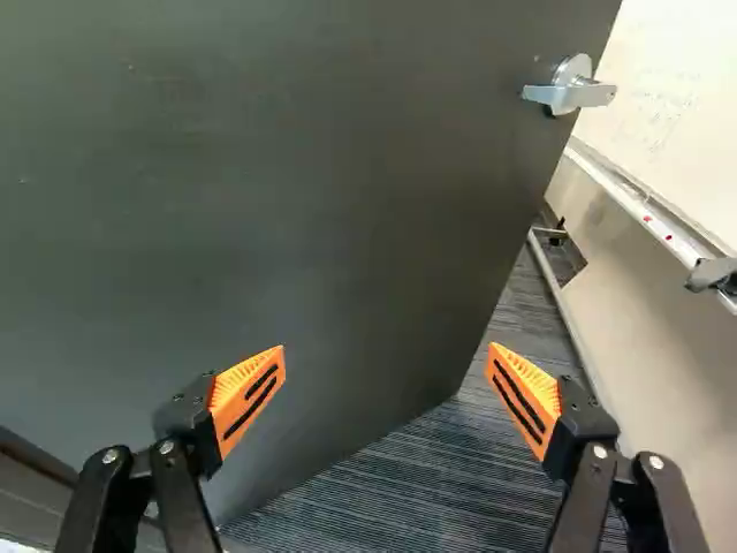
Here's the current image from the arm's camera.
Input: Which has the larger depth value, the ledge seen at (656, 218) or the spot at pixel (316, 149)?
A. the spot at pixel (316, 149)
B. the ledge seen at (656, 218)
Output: B.
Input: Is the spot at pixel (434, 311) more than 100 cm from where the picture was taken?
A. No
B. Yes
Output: A.
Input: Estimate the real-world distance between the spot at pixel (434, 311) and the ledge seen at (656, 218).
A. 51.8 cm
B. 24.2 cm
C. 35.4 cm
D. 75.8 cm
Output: D.
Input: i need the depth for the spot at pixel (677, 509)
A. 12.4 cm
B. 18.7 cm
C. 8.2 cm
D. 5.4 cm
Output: C.
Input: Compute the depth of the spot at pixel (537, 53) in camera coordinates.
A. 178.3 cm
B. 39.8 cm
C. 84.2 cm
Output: B.
